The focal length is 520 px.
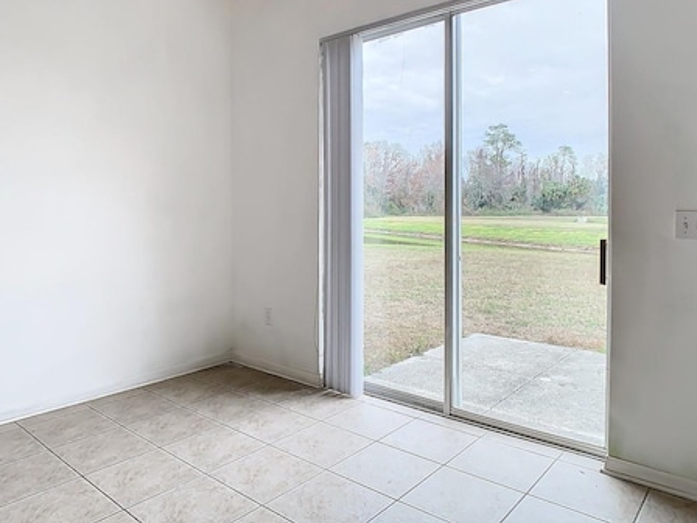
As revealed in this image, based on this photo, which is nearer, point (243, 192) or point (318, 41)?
point (318, 41)

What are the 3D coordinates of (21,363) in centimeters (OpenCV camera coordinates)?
(-194, 60, 300)

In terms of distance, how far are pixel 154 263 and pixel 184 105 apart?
3.87ft

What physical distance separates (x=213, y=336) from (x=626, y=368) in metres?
2.83

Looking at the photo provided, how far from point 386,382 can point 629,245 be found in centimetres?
168

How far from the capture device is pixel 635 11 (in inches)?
88.5

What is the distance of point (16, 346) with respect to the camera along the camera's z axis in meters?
2.97

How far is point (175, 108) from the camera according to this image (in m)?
3.62

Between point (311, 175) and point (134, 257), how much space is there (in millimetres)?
1350

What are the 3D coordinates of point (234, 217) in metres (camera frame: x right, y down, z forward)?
(-0.92, -0.36, 4.07)

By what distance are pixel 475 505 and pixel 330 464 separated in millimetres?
678

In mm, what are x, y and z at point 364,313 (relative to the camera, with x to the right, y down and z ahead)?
(101, 336, 3446)

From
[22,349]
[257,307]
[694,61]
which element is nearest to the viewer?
[694,61]

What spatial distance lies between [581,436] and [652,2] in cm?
204

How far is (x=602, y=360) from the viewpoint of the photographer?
2.61m

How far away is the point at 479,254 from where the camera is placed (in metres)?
2.92

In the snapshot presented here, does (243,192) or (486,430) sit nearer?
(486,430)

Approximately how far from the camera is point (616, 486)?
7.80ft

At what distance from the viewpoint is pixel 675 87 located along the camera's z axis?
219 centimetres

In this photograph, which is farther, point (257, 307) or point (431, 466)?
point (257, 307)

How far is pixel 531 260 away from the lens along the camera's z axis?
9.08 feet

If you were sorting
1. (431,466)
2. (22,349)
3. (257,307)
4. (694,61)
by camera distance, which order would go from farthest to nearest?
1. (257,307)
2. (22,349)
3. (431,466)
4. (694,61)

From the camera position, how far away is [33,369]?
3057 millimetres
